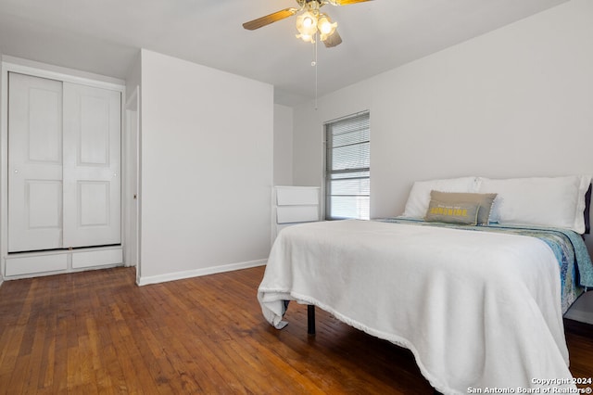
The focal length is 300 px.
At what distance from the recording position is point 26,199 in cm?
336

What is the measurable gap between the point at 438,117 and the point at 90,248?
4.36 meters

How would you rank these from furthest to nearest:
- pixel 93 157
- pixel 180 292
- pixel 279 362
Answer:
pixel 93 157 > pixel 180 292 > pixel 279 362

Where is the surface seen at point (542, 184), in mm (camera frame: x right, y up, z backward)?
(1807, 99, -2170)

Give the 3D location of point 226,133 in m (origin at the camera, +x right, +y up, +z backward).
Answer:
(-0.86, 0.79, -3.64)

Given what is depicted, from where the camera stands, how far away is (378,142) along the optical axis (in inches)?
146

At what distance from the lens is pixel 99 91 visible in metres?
3.76

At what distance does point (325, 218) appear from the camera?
4742 mm

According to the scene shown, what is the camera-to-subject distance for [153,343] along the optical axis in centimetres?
183

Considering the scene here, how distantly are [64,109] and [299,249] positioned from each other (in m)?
3.56

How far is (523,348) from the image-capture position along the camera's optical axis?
0.92 m

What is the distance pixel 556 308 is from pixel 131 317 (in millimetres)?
2566

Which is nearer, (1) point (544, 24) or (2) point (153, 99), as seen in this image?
(1) point (544, 24)

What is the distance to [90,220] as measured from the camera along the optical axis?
3.70m

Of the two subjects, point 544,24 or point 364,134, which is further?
point 364,134

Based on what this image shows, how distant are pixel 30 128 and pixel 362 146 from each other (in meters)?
4.01

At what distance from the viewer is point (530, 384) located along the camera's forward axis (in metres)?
0.90

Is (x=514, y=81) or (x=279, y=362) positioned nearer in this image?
(x=279, y=362)

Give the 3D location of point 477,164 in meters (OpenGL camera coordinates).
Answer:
(1.70, 0.31, -2.78)

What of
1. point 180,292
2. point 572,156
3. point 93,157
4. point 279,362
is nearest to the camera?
point 279,362

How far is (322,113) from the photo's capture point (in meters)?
4.59

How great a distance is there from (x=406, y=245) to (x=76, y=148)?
4.01m

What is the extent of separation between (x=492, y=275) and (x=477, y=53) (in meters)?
2.61
